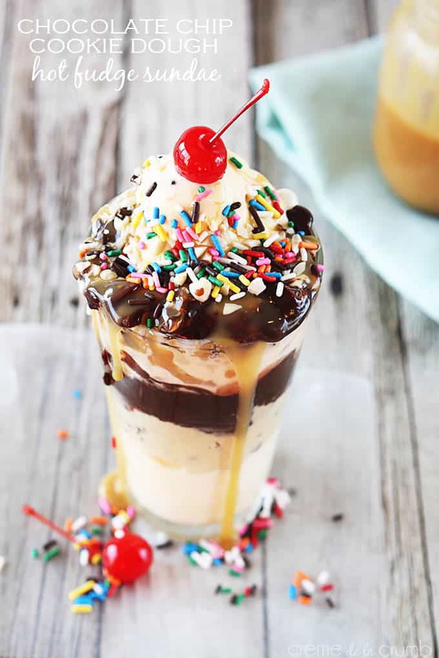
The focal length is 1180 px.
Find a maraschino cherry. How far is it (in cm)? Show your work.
Position in the image: (113, 551)
Endpoints: (22, 510), (149, 566)
Span in pixels = sqrt((149 - 22)**2 + (566 - 510)**2) = 139 px
Physical span ~ 5.3 cm
Distance from the camera = focal length * physical span / span in pixels = 1180 * 5.3 / 139 = 45.0 cm
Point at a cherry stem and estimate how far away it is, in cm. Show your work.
Position in the image: (243, 109)
Endpoints: (208, 142), (269, 83)
Span in pixels = sqrt((269 - 208)**2 + (142 - 83)**2) = 85 px
Physical span ~ 2.7 cm
Distance from the camera = focal length * physical span / span in pixels = 1180 * 2.7 / 85 = 37.5 cm
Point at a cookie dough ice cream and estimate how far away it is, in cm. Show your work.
Position in the image: (197, 333)
Endpoints: (190, 533), (229, 152)
Span in pixels = sqrt((229 - 190)**2 + (533 - 152)**2) = 383 px
Physical span ~ 12.6 cm
Distance from the camera = focal length * physical span / span in pixels = 1180 * 12.6 / 383 = 38.8 cm
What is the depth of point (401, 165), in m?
0.552
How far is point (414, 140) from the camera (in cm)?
53.5
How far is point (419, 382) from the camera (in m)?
0.518
